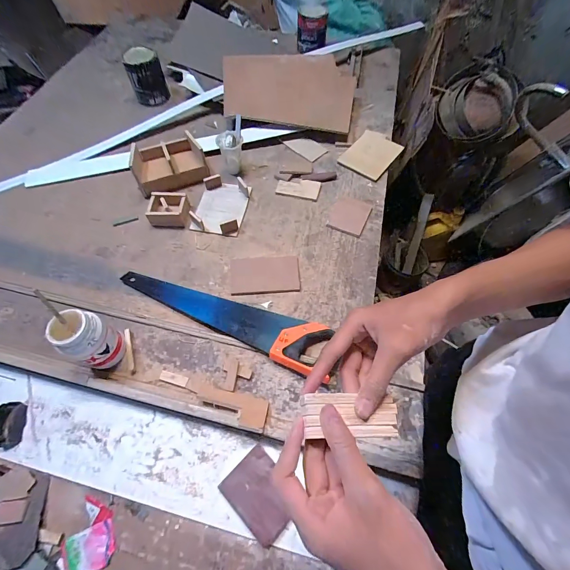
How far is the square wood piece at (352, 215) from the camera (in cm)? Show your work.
Edge pixels: (330, 209), (366, 222)
True size ~ 10.1 cm
Apparent size = sqrt((366 - 330)**2 + (222 - 209)**2) = 38 px
Focal length ~ 300 px
Depth = focal length * true size / apparent size = 300 * 10.1 / 38 = 79.7 cm
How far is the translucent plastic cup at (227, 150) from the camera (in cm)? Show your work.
Edge pixels: (231, 130), (231, 175)
True size ~ 12.3 cm
Apparent size = 175 - 130 = 45 px
Depth = focal length * true size / apparent size = 300 * 12.3 / 45 = 82.0 cm
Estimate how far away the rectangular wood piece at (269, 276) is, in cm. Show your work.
Edge pixels: (229, 277), (299, 273)
True size ~ 16.4 cm
Apparent size = sqrt((299 - 229)**2 + (277 - 273)**2) = 70 px
Depth = focal length * true size / apparent size = 300 * 16.4 / 70 = 70.3 cm
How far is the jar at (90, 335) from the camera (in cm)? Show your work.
Edge pixels: (49, 319), (123, 357)
True size ~ 15.0 cm
Apparent size = sqrt((123 - 49)**2 + (357 - 319)**2) = 83 px
Depth = focal length * true size / apparent size = 300 * 15.0 / 83 = 54.2 cm
